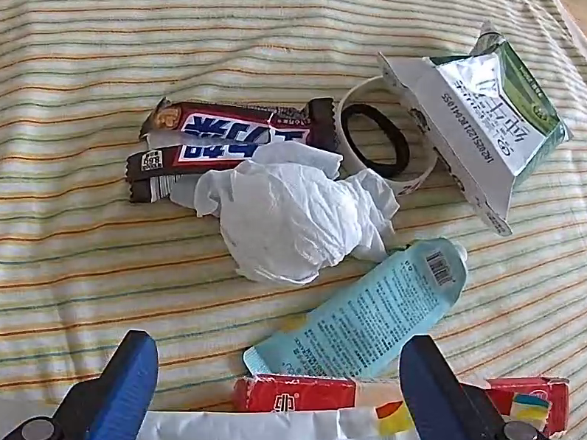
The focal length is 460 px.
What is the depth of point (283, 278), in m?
0.16
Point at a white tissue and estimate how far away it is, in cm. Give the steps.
Location: (287, 220)
Endpoints: (274, 142), (317, 276)
Span in pixels = √((317 − 274)² + (276 − 142)²) = 141 px
Physical span ≈ 5.0 cm
Depth = focal length × physical span / span in pixels = 460 × 5.0 / 141 = 16.3 cm
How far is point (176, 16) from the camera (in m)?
0.22
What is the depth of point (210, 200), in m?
0.17
